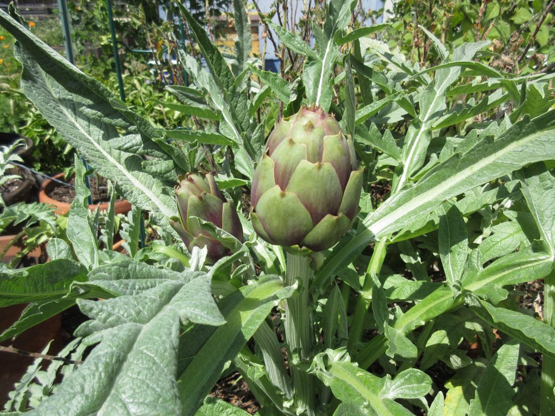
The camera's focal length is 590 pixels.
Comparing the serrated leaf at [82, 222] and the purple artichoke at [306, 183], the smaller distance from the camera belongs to the purple artichoke.
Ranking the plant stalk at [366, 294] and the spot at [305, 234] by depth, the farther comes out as the plant stalk at [366, 294].
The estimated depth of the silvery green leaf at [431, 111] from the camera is 633mm.
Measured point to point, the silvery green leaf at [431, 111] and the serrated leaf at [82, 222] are 383mm apart.
